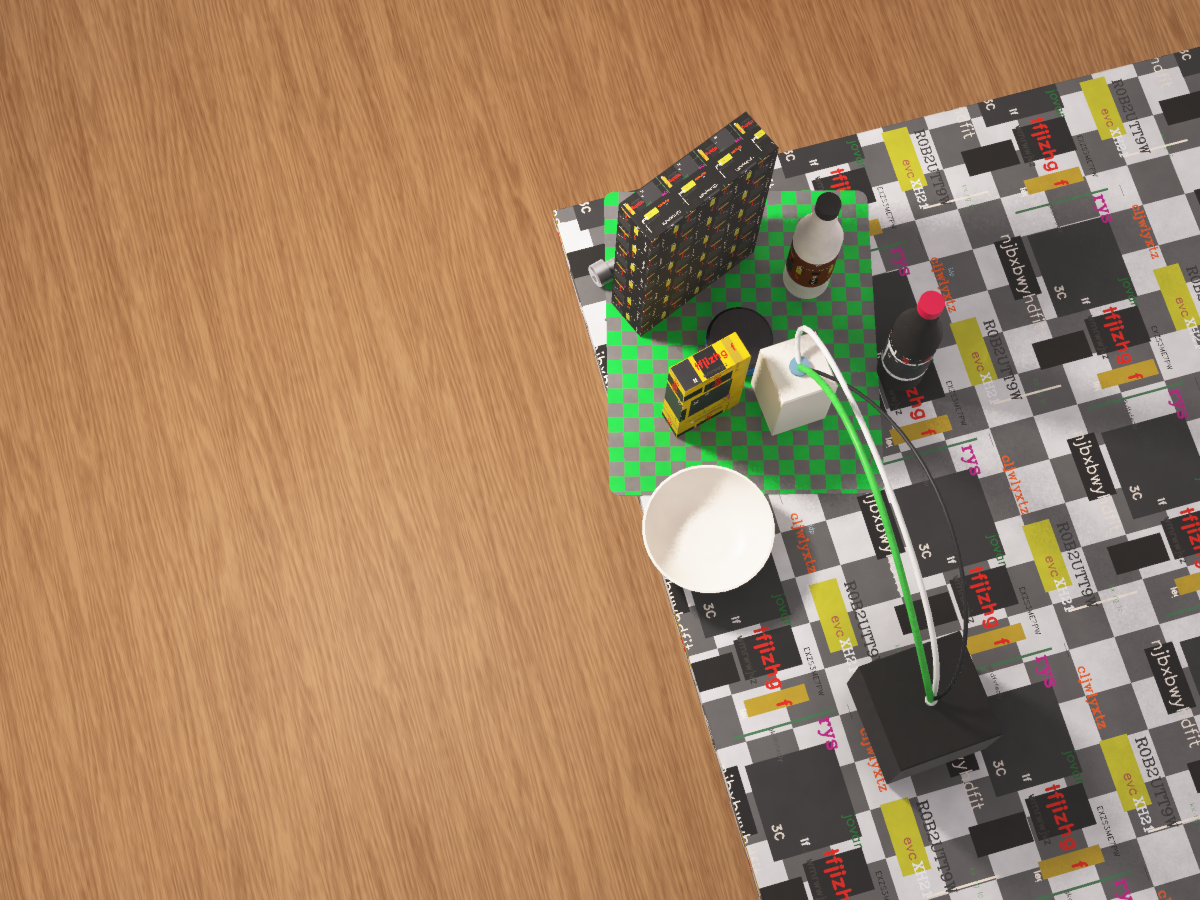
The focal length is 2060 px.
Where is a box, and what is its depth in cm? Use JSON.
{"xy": [705, 384], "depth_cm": 243.6}
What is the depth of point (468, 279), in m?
3.62
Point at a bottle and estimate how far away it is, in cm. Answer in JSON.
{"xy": [912, 343], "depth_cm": 246.9}
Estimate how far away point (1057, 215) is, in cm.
269.1
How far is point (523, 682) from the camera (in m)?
3.40
